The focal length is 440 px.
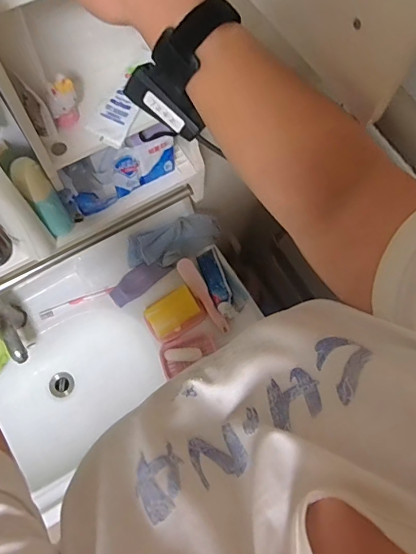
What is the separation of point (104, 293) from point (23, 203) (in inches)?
18.32

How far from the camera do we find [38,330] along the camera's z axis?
3.313ft

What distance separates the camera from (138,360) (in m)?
1.074

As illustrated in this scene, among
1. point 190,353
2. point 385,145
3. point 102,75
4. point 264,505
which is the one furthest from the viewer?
point 190,353

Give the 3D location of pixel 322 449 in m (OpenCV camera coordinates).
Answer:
(0.055, 0.082, 0.208)

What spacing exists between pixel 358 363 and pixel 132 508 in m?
0.138

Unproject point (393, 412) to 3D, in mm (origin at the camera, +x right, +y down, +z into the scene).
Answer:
(87, 63, 204)

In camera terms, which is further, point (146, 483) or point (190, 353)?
point (190, 353)

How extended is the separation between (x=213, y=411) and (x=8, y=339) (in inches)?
28.34

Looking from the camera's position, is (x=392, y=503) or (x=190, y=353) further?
(x=190, y=353)

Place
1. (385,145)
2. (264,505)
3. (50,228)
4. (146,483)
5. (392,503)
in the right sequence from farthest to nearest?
(385,145), (50,228), (146,483), (264,505), (392,503)

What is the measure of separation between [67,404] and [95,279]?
1.085 ft

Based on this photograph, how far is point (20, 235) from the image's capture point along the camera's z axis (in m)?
0.624

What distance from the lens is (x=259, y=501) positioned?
197 millimetres

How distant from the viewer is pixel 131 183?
2.385ft

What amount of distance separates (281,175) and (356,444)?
178mm

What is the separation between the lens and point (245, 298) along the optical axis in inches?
39.24

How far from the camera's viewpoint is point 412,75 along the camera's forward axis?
0.630 m

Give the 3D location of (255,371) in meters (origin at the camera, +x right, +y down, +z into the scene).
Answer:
(0.030, 0.061, 0.281)

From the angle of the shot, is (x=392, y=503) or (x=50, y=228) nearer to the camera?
(x=392, y=503)

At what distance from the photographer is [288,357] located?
272mm

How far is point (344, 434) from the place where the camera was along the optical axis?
0.212 meters

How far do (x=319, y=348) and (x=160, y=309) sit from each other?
2.486 feet
